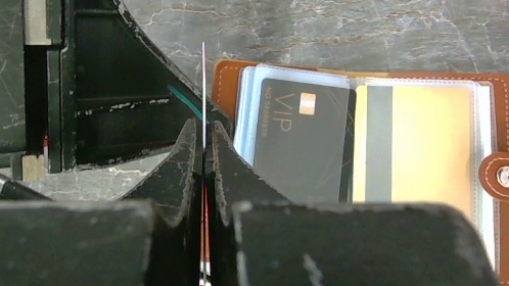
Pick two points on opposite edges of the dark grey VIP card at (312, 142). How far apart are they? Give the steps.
Physical span: about 5.3 cm
Opposite edges: (255, 137), (352, 146)
Span in the image = sqrt((352 - 255)^2 + (146 - 137)^2) = 97 px
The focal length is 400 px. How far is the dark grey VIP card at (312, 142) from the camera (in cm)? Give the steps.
Distance from the camera = focal length * physical span / span in the image = 400 * 5.3 / 97 = 21.9 cm
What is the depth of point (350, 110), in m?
0.218
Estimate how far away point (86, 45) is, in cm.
15.8
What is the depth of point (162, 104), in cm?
18.0
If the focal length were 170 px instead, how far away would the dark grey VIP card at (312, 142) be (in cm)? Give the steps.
Distance from the camera = focal length * physical span / span in the image = 170 * 5.3 / 97 = 9.3 cm
